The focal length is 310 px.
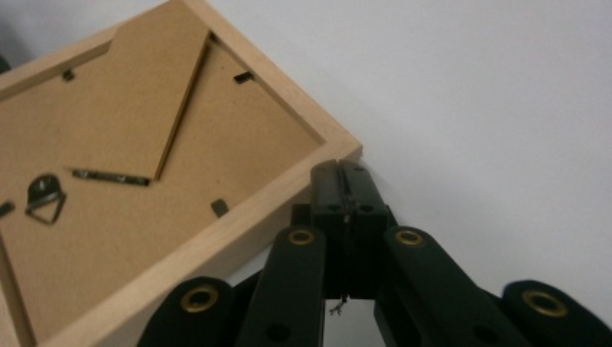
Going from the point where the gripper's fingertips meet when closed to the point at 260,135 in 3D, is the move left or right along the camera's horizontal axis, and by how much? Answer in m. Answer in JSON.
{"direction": "left", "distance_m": 0.026}

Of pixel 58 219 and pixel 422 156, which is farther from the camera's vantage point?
pixel 422 156

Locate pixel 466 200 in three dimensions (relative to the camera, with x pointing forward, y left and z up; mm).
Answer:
(130, -67, -11)

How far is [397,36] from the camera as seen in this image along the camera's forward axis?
0.179 m

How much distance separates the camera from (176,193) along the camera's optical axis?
0.103 m

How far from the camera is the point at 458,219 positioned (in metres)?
0.126

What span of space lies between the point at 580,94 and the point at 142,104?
0.673ft

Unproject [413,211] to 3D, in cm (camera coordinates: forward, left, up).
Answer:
(12.8, -4.4, -1.6)

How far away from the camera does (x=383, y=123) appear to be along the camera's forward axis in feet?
0.491

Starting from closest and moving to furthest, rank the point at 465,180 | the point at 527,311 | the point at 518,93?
the point at 527,311, the point at 465,180, the point at 518,93

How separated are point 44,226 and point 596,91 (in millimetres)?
241

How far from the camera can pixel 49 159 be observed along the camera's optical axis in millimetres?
111

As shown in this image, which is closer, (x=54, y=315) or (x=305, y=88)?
(x=54, y=315)

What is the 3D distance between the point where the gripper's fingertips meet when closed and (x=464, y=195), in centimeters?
6.0

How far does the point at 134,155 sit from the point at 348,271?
0.083 m

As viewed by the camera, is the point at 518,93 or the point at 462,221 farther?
the point at 518,93

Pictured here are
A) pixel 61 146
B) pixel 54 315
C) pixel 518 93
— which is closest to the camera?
pixel 54 315

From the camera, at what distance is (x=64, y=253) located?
93 millimetres

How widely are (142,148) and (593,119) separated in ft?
0.651

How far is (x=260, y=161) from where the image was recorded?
0.366 ft

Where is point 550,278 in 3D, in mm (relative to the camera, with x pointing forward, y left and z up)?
(114, -90, -38)

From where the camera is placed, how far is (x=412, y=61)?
0.169m

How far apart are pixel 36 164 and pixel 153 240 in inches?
2.26

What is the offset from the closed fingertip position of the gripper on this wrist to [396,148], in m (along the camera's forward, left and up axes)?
(0.030, -0.032, 0.018)

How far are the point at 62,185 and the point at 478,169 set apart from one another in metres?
0.160

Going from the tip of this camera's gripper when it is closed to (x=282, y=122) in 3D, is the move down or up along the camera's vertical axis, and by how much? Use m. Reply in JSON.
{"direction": "up", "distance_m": 0.027}

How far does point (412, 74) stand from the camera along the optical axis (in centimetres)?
16.5
